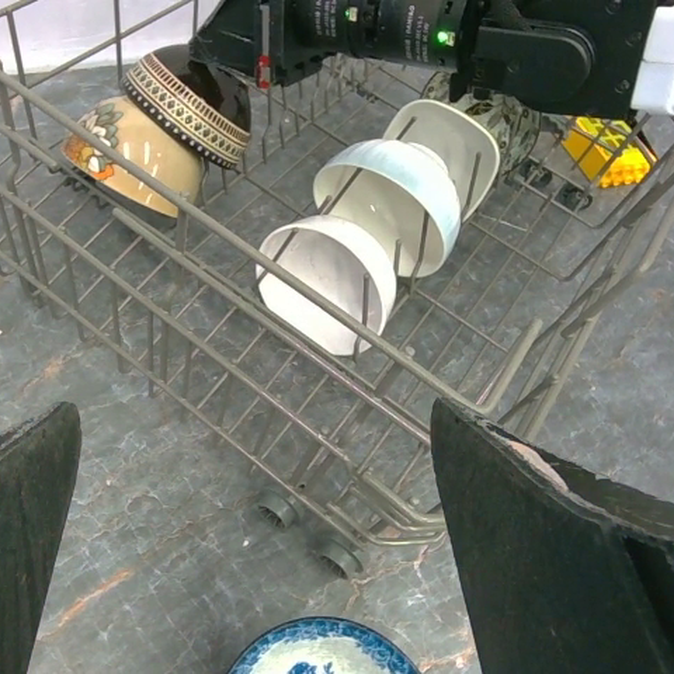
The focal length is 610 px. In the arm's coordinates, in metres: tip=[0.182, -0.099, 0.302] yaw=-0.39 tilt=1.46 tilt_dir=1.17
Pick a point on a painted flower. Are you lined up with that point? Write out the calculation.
Painted flower: pixel (108, 120)
Going straight down, the gripper lands at: (202, 611)
Offset right in the image ≈ -0.087 m
Offset up in the image ≈ 0.309 m
Image right, in the arm's axes = (cos(yaw), sin(yaw)) = (cos(-0.39), sin(-0.39)) = (0.925, -0.380)
Image up, in the arm's axes = (-sin(yaw), cos(yaw)) = (0.380, 0.925)
Move = offset right × image right + offset up × image up = -0.087 × (0.925, -0.380) + 0.309 × (0.380, 0.925) = (0.037, 0.319) m
New position = tip + move = (0.182, -0.099) + (0.037, 0.319) = (0.219, 0.220) m
Length of the move = √(0.037² + 0.319²) = 0.321 m
Lined up (within 0.02 m)? 0.321 ≥ 0.02, so no
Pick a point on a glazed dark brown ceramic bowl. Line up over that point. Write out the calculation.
Glazed dark brown ceramic bowl: pixel (191, 97)
Going straight down, the gripper lands at: (202, 611)
Offset right in the image ≈ -0.029 m
Offset up in the image ≈ 0.339 m
Image right, in the arm's axes = (cos(yaw), sin(yaw)) = (cos(-0.39), sin(-0.39)) = (0.925, -0.380)
Image up, in the arm's axes = (-sin(yaw), cos(yaw)) = (0.380, 0.925)
Move = offset right × image right + offset up × image up = -0.029 × (0.925, -0.380) + 0.339 × (0.380, 0.925) = (0.102, 0.325) m
New position = tip + move = (0.182, -0.099) + (0.102, 0.325) = (0.284, 0.226) m
Length of the move = √(0.102² + 0.325²) = 0.341 m
Already lined up (within 0.02 m)? 0.341 ≥ 0.02, so no
